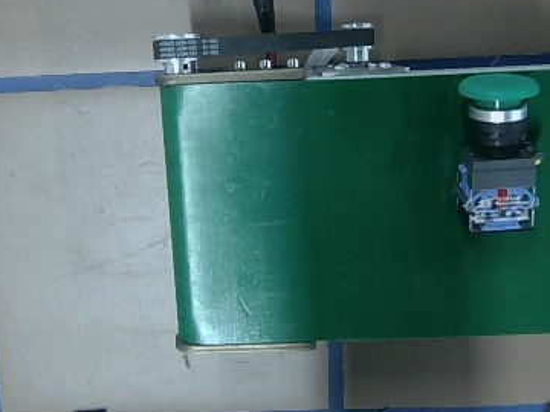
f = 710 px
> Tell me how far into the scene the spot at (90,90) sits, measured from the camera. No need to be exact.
Estimated at 0.45 m.
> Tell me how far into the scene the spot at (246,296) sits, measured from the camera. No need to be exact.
Estimated at 0.40 m.
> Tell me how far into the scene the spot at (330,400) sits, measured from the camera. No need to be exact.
Estimated at 0.50 m.
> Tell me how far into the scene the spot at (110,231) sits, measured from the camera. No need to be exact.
Estimated at 0.47 m.
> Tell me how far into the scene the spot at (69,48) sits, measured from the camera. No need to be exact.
Estimated at 0.44 m.
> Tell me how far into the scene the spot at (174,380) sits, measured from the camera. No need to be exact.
Estimated at 0.50 m.
